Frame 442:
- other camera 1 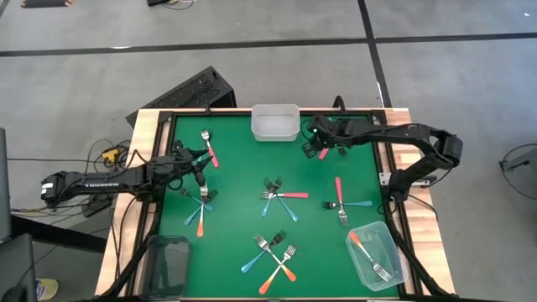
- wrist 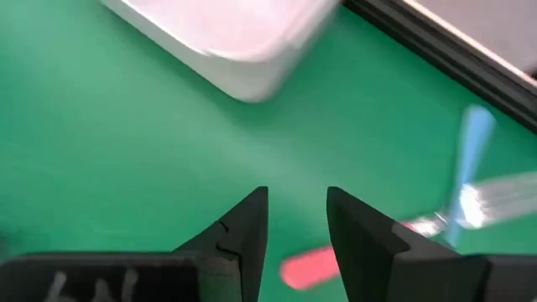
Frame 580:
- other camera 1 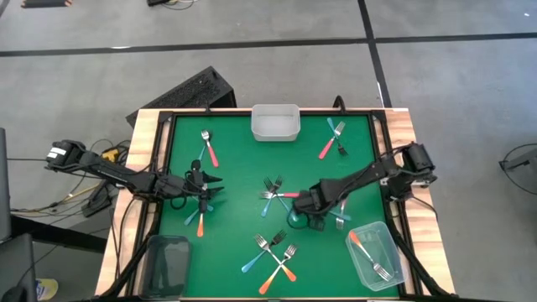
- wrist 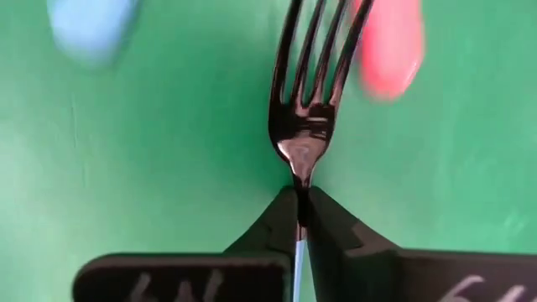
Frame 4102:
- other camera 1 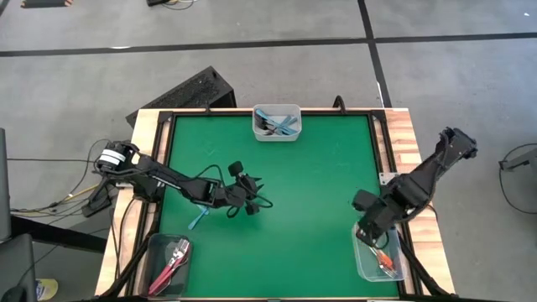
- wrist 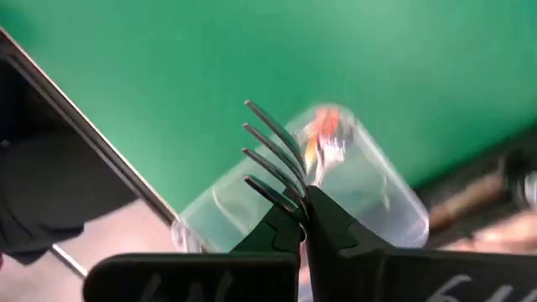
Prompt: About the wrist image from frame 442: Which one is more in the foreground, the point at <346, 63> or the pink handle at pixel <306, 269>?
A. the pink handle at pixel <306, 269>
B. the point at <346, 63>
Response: A. the pink handle at pixel <306, 269>

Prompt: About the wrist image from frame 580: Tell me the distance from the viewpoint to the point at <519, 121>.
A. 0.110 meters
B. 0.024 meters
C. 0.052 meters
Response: A. 0.110 meters

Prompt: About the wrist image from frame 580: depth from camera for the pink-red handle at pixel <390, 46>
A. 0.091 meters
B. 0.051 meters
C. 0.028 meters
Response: A. 0.091 meters

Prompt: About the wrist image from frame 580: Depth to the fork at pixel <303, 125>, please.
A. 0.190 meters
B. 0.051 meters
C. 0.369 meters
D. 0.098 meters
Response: D. 0.098 meters

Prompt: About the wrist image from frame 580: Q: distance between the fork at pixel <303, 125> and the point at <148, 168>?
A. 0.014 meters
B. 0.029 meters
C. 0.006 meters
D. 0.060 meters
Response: D. 0.060 meters

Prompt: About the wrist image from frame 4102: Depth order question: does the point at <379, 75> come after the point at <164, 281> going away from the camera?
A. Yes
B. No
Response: A. Yes

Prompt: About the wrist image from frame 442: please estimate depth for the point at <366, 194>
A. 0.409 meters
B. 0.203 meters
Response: B. 0.203 meters

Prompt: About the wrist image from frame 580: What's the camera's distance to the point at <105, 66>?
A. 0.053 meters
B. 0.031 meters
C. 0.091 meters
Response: C. 0.091 meters

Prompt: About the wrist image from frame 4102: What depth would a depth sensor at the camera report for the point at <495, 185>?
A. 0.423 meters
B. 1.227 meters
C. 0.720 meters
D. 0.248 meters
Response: D. 0.248 meters

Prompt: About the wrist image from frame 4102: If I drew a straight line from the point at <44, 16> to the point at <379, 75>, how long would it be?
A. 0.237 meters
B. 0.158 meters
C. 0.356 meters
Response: C. 0.356 meters

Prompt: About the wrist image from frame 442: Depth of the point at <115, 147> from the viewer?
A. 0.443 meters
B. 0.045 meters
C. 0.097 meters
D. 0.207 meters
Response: D. 0.207 meters

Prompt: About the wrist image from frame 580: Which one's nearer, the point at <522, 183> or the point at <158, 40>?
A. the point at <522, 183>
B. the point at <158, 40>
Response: B. the point at <158, 40>

